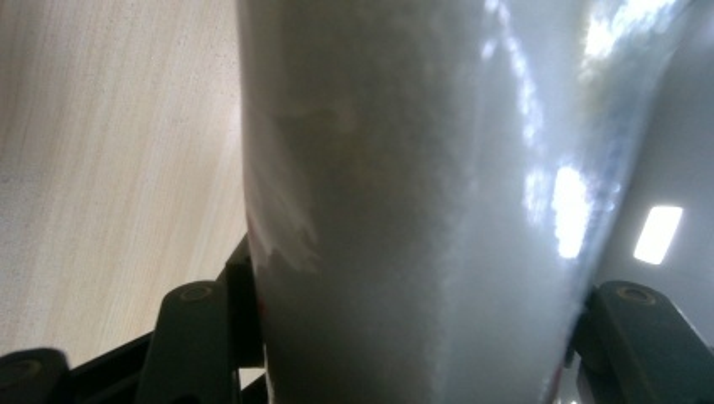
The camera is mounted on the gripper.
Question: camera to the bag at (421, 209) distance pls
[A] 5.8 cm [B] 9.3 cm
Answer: A

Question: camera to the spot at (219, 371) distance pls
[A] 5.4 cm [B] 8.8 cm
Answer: A

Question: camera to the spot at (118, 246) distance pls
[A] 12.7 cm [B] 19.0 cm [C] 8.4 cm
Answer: B

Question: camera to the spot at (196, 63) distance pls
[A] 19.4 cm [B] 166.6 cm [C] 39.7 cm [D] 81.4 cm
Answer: A

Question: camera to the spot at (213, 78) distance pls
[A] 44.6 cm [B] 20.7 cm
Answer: B

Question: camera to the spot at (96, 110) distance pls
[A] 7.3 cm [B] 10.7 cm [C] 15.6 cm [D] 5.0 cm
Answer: C

